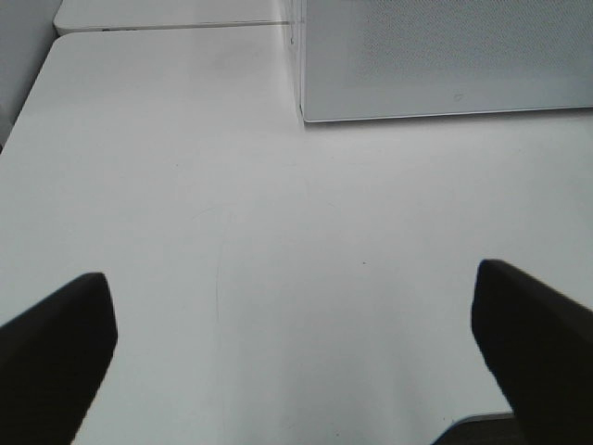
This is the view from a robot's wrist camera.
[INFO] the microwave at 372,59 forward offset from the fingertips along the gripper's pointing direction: 392 mm
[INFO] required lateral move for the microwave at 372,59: right
